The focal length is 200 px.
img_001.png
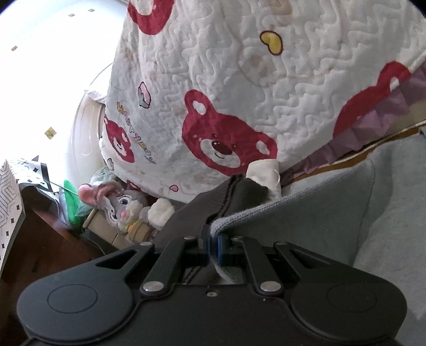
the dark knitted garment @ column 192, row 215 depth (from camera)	418 millimeters
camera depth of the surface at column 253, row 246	90 millimeters
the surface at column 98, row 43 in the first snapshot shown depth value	1257 millimeters
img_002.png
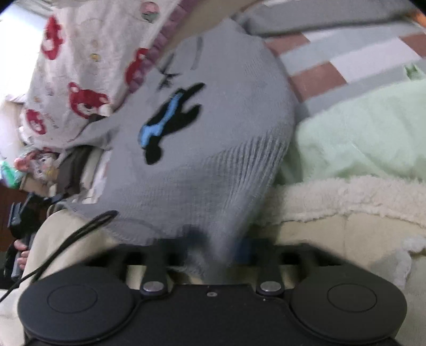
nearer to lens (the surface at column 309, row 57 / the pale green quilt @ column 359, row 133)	The pale green quilt @ column 359, row 133
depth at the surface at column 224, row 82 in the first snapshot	316 millimeters
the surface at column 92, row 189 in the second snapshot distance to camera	627 millimeters
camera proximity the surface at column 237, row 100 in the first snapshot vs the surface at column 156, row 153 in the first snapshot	The surface at column 237, row 100 in the first snapshot
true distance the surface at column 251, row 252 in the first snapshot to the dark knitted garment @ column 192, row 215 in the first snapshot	343 millimeters
